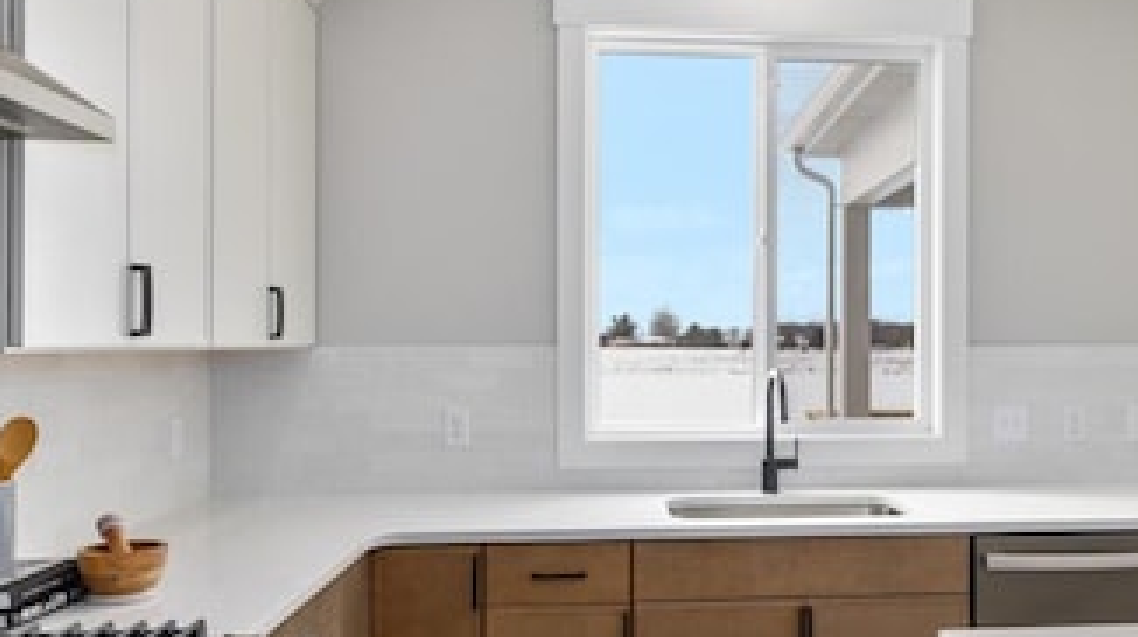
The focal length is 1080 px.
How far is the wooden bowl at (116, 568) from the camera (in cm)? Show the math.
Edges: (78, 573), (166, 563)
True span ≈ 16.3 cm
Span in the image = sqrt((166 - 78)^2 + (573 - 563)^2) = 89 px
Distance = focal length * true span / span in the image = 1080 * 16.3 / 89 = 197.8 cm
